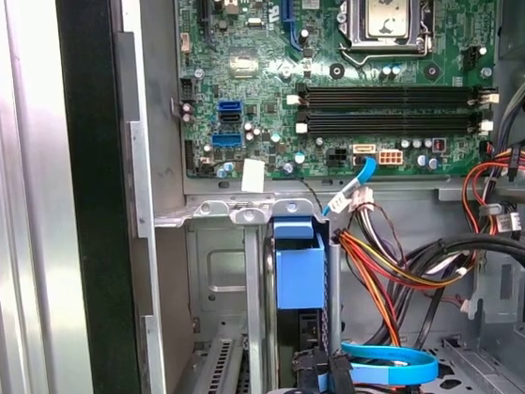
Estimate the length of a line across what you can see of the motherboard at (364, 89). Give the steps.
True span ≈ 24.1 cm
Edge pixels: (180, 89), (493, 89)
Apparent span = 493 - 180 = 313 px
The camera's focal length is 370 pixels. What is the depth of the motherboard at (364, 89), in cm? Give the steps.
Depth = focal length × true span / apparent span = 370 × 24.1 / 313 = 28.5 cm
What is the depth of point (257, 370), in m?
0.174
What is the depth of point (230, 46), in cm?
28.7
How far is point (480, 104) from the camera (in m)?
0.289
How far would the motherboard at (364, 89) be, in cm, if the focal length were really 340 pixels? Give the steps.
Depth = focal length × true span / apparent span = 340 × 24.1 / 313 = 26.2 cm
